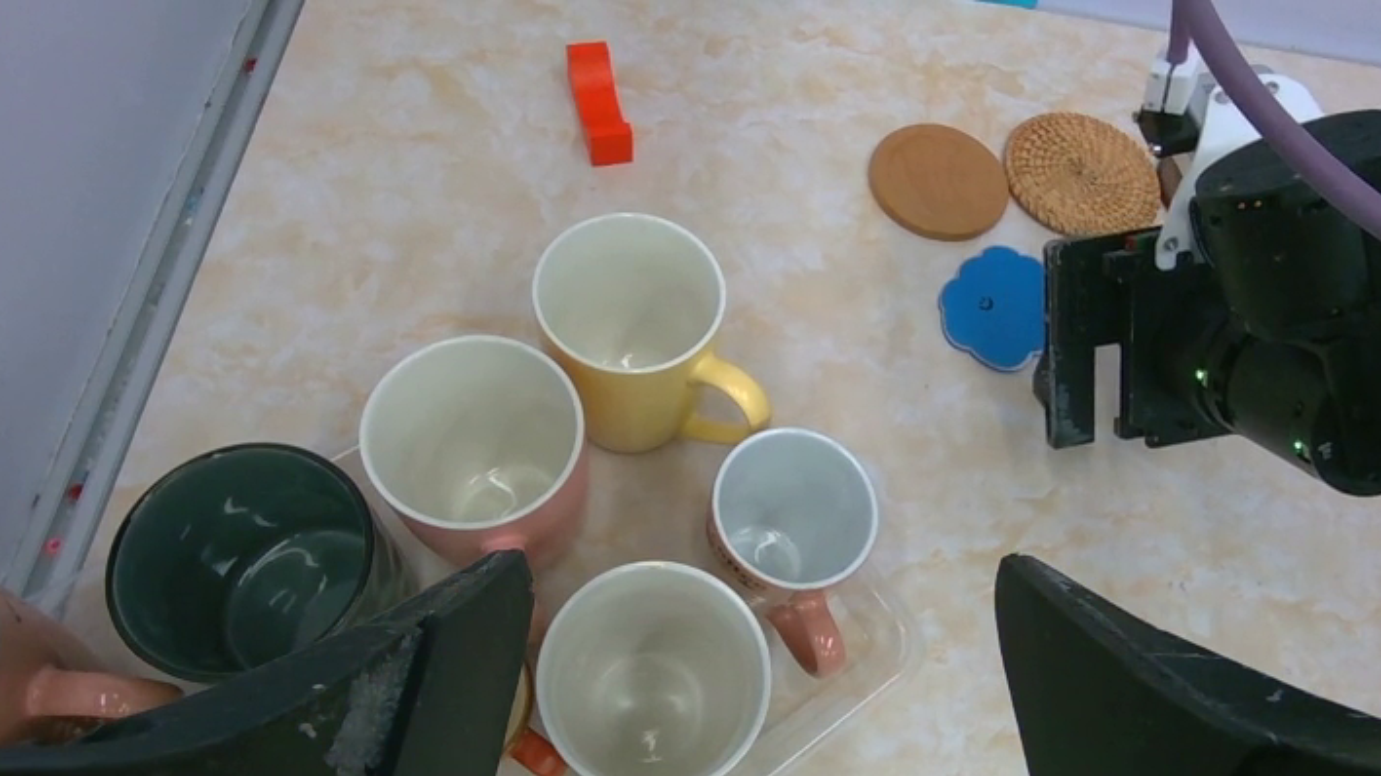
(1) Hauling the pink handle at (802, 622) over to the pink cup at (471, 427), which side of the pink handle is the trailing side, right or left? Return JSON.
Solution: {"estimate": "right"}
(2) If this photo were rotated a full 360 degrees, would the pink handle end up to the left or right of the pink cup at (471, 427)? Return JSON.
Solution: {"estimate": "right"}
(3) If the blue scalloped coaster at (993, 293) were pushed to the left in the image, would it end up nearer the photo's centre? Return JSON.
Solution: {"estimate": "yes"}
